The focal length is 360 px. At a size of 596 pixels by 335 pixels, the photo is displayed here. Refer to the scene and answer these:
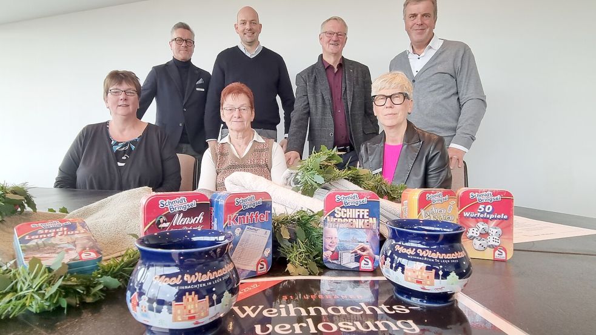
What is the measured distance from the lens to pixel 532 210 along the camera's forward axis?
1.49 meters

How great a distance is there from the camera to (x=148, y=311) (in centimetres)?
42

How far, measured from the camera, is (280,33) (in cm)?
352

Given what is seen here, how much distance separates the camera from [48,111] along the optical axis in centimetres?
451

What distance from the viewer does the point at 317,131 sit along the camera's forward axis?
240cm

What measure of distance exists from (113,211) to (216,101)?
6.15 feet

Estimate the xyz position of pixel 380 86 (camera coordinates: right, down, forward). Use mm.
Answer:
(307, -300, 1344)

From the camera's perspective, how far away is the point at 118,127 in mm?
2012

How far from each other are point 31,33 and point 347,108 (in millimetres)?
4483

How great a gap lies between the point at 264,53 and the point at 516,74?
2.05 m

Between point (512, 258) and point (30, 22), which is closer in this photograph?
point (512, 258)

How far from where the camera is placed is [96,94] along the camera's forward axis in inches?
169

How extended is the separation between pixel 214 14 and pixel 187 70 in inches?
48.8

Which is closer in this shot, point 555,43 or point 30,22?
point 555,43

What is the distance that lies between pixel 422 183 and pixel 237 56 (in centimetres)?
183

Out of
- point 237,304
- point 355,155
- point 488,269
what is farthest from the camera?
point 355,155

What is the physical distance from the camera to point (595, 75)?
275cm

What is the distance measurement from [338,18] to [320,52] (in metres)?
1.16

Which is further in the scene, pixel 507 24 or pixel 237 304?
pixel 507 24

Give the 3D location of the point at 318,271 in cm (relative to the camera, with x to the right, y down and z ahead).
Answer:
(4, 19, 66)

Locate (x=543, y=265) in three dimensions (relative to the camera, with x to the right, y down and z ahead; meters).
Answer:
(0.50, 0.20, 0.74)

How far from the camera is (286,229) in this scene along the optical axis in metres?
0.73

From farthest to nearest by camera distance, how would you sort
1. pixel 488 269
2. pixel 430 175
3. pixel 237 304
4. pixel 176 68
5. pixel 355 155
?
pixel 176 68 > pixel 355 155 > pixel 430 175 > pixel 488 269 > pixel 237 304
